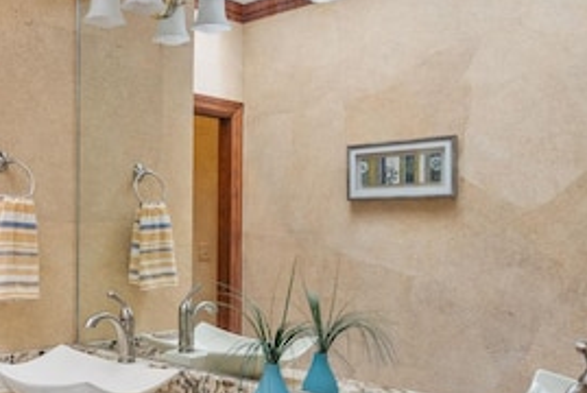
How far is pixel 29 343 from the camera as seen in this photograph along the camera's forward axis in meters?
2.12

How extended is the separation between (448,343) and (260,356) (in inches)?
21.8

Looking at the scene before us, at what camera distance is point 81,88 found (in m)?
2.33

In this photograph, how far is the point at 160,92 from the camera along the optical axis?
2.19 m

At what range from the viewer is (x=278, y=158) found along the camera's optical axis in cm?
184

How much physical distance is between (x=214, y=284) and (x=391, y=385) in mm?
623

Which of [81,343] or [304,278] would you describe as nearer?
[304,278]

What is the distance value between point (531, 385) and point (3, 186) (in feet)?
5.46

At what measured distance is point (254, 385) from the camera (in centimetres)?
183

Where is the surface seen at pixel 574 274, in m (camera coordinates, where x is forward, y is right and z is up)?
(1.41, 0.54, -0.16)

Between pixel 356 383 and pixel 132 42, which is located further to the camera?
pixel 132 42

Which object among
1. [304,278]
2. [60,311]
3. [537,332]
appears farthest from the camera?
[60,311]

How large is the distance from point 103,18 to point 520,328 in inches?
63.2

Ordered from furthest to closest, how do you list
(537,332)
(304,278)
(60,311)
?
(60,311)
(304,278)
(537,332)

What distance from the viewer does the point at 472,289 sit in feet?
5.03

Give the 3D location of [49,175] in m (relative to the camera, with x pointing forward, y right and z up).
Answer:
(2.21, -0.88, 0.08)

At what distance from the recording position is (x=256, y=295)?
1.86 m

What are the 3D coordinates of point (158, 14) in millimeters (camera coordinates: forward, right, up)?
(2186, -464, 607)

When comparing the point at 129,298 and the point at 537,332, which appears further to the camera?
the point at 129,298

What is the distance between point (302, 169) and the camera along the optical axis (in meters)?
1.79

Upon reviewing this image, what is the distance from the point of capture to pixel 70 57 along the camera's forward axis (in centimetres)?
232

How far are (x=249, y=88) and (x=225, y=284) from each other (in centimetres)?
58

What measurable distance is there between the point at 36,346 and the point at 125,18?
1199mm
